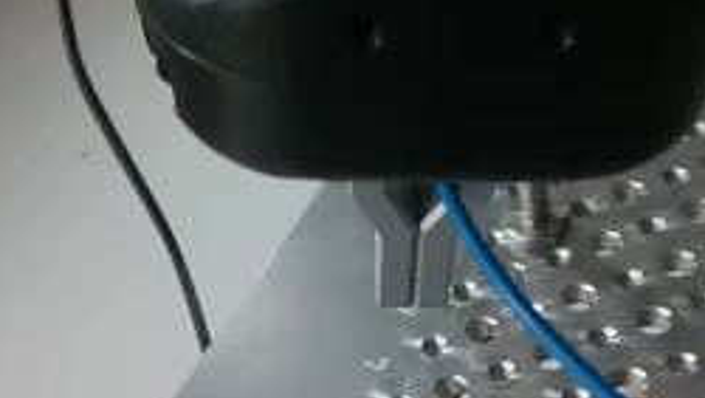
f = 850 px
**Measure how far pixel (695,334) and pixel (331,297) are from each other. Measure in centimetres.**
10.1

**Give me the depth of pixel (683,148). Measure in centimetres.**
26.2

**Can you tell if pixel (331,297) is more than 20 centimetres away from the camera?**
Yes

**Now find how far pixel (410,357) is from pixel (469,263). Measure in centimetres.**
3.5

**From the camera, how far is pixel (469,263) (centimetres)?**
25.1

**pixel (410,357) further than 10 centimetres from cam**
Yes

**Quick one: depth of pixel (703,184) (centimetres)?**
25.1

